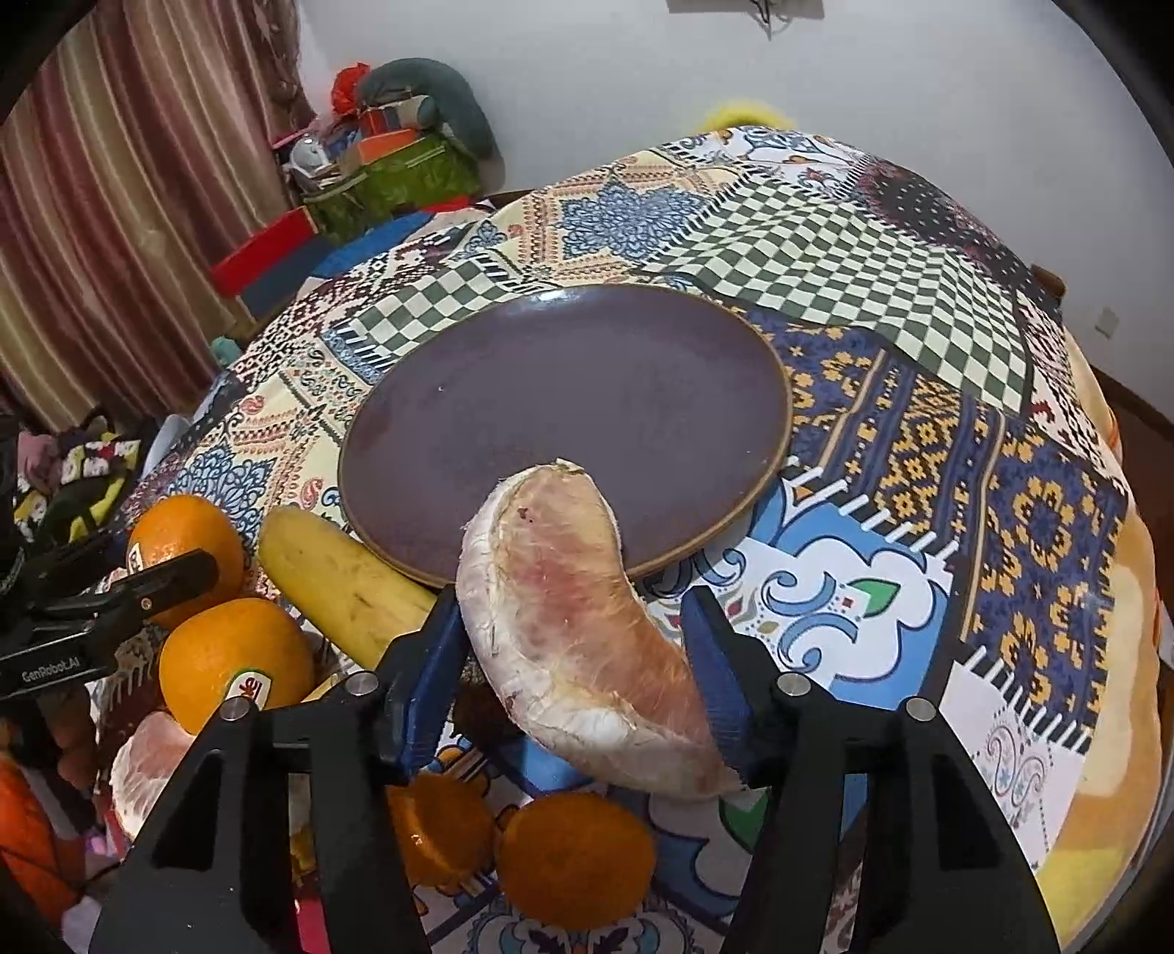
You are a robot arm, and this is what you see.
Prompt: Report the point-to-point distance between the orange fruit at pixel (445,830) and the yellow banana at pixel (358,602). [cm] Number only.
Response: 7.1

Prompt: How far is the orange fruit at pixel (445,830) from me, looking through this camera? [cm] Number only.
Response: 8.1

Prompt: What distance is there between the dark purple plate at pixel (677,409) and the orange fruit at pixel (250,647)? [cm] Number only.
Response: 17.8

